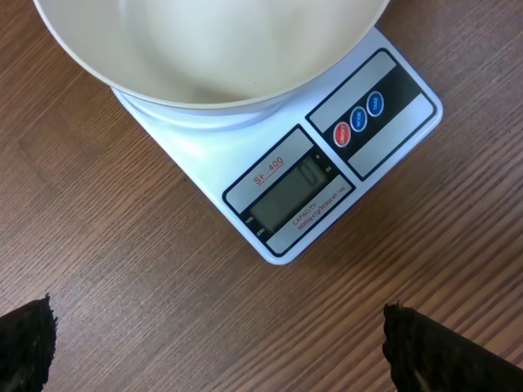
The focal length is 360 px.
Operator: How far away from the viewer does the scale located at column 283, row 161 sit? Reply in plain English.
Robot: The scale sits about 0.224 m away.
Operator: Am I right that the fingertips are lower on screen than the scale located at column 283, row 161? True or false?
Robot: True.
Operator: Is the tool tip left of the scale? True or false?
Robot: True
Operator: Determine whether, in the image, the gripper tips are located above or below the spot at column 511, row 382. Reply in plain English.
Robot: The gripper tips appear above the spot at column 511, row 382 in the image.
